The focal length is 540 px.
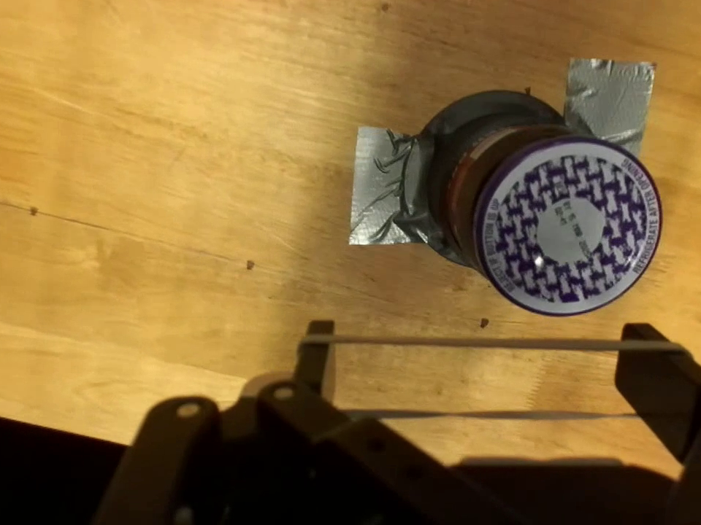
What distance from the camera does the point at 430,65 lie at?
302 millimetres

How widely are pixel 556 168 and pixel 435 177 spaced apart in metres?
0.11

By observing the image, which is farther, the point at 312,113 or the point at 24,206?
the point at 24,206

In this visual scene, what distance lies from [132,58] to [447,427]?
302 mm

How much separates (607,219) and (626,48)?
16.4 cm

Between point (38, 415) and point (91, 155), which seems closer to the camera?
point (91, 155)

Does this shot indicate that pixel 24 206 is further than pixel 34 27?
Yes

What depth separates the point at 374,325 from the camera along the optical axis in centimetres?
34.6

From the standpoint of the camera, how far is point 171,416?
0.349 feet

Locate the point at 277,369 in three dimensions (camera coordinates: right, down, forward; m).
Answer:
(-0.048, 0.071, 0.357)

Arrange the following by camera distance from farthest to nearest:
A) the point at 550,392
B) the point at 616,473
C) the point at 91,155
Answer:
the point at 550,392 > the point at 91,155 > the point at 616,473

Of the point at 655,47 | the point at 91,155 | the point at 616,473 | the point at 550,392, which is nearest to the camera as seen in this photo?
the point at 616,473

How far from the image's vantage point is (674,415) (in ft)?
0.42

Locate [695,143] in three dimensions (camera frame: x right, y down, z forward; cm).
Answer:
(20.3, -7.0, 30.6)

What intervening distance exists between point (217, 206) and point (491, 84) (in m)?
0.18

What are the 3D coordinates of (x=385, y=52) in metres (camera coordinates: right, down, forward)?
(0.020, -0.118, 0.302)

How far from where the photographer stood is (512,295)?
19.5cm

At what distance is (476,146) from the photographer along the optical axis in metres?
0.24

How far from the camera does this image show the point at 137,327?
0.35m

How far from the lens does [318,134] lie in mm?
316

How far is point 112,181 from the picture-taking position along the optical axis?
329mm

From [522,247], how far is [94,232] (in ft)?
0.86

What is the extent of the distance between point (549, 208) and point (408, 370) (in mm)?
193
